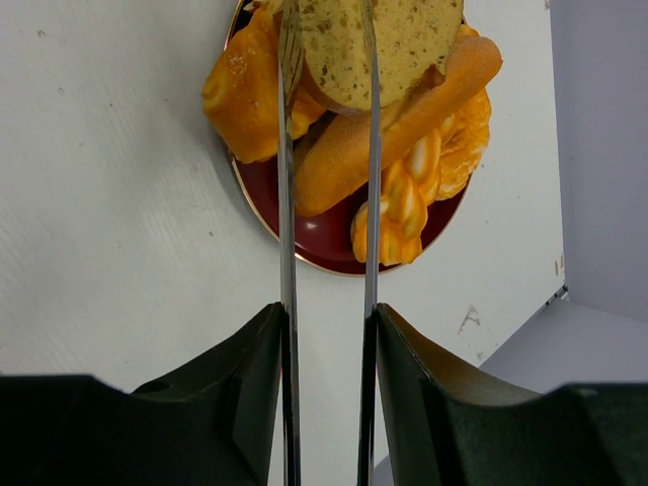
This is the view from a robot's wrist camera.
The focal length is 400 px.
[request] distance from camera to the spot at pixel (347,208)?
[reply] 15.1 inches
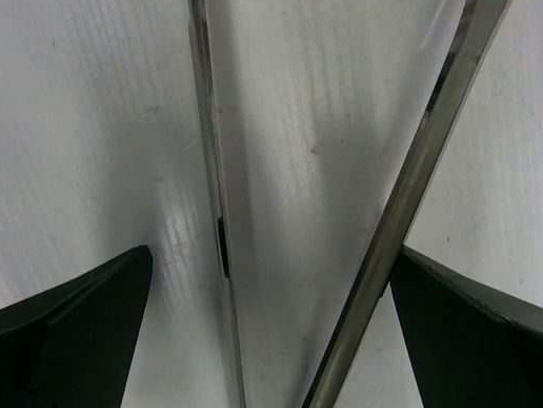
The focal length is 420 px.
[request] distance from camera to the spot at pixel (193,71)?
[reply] 5.3 inches
